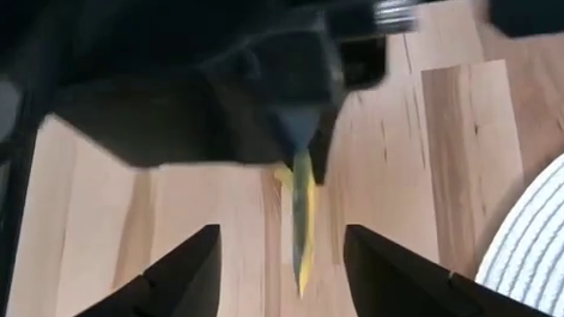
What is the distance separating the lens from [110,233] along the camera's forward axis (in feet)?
0.907

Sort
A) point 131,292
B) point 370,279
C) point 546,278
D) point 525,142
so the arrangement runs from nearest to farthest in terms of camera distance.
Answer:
point 131,292
point 370,279
point 546,278
point 525,142

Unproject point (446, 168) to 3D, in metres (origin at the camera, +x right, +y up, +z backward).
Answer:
(0.090, -0.006, -0.221)

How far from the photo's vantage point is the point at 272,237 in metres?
0.239

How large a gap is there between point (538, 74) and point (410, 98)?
0.066m

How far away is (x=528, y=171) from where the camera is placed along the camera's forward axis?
20.8 centimetres

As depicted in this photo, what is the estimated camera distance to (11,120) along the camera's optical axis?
13.66 inches

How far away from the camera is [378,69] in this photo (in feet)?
0.381

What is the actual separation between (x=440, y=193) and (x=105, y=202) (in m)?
0.232

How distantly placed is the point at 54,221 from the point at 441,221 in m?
0.282

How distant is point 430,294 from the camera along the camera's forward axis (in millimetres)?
66

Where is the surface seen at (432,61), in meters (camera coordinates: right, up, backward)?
(0.090, 0.058, -0.241)

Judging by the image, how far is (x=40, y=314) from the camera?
0.904 feet

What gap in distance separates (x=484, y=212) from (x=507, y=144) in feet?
0.128

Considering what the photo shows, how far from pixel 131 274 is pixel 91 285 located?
1.40 inches

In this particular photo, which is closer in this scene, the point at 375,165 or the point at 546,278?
the point at 546,278

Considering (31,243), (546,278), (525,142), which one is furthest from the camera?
(31,243)

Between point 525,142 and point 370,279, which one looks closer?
point 370,279

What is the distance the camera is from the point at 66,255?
283 mm

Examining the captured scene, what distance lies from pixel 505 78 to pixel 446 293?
0.647 ft

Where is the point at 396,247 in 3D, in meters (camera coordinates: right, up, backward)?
(0.026, -0.020, -0.090)

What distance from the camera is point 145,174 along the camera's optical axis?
282 mm
